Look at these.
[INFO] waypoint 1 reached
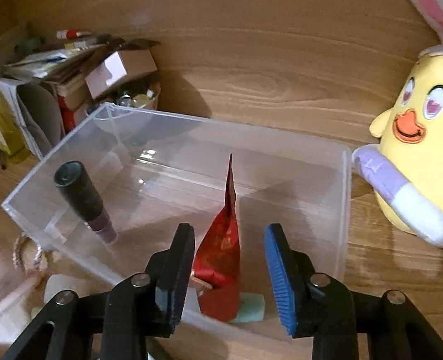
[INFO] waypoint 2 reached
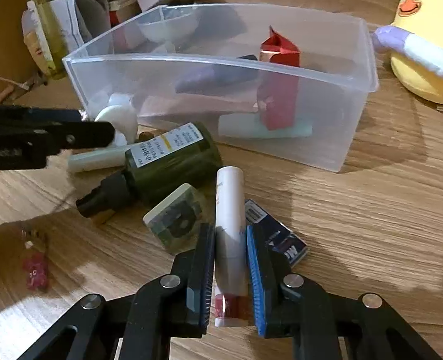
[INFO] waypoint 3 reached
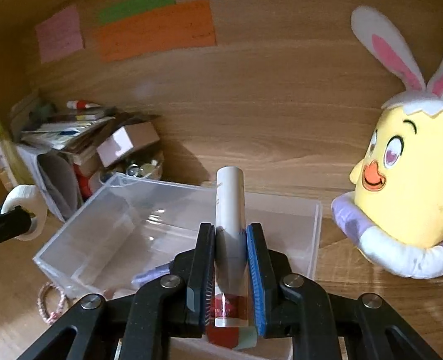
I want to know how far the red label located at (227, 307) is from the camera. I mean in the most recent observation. 9.8 centimeters
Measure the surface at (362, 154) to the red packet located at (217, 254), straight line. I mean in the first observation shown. 15.5 centimeters
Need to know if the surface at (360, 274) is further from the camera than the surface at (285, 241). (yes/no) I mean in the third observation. no
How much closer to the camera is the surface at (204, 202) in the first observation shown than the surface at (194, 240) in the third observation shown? 6.0 centimeters
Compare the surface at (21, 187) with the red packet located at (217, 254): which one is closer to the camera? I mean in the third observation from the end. the red packet located at (217, 254)
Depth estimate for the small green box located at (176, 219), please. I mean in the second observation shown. 13.8 centimeters
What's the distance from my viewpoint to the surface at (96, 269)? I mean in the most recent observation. 28.3 centimeters
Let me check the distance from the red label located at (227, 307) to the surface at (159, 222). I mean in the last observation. 26.4 centimeters
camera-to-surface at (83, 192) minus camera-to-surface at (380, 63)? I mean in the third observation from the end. -6.1 centimeters
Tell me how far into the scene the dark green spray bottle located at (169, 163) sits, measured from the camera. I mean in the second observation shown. 14.3 centimeters
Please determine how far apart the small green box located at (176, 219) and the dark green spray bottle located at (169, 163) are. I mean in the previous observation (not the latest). 3.2 centimeters
